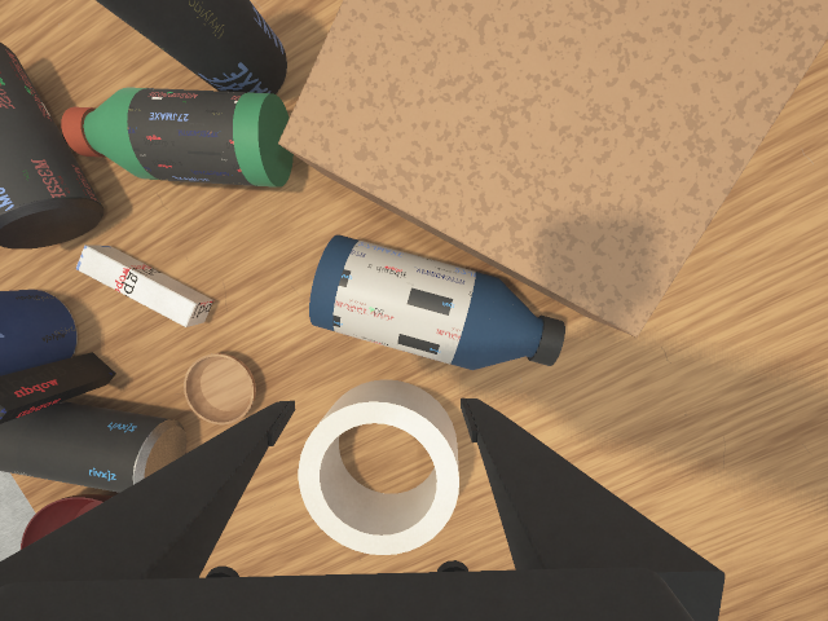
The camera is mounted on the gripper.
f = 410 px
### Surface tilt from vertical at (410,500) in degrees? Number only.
0

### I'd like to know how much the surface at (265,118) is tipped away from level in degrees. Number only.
89

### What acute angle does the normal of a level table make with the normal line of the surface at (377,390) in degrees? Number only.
90

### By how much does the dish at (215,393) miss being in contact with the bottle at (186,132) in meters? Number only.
0.119

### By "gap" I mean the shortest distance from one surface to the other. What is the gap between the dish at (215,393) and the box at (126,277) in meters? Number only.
0.023

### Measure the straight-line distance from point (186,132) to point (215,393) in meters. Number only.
0.183

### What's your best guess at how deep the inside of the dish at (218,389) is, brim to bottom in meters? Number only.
0.011

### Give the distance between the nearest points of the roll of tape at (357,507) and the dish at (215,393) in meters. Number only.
0.052

